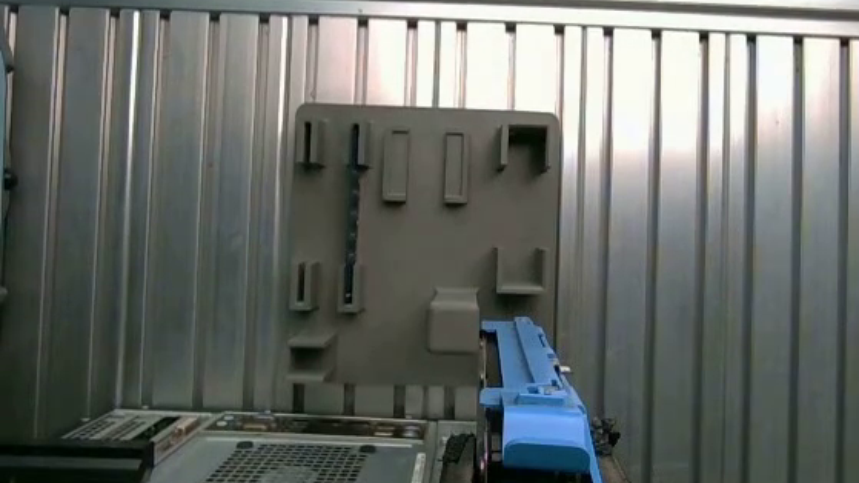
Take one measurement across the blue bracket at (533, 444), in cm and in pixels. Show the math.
True size ~ 1.8 cm
Edges: (502, 448), (591, 438)
Apparent size = sqrt((591 - 502)**2 + (448 - 438)**2) = 90 px
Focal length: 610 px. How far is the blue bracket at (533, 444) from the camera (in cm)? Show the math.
Distance from the camera = focal length * true size / apparent size = 610 * 1.8 / 90 = 12.2 cm
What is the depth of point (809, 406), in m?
0.491
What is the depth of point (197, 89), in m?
0.480
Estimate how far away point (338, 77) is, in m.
0.484
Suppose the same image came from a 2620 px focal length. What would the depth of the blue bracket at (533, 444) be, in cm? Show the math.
Distance from the camera = focal length * true size / apparent size = 2620 * 1.8 / 90 = 52.4 cm
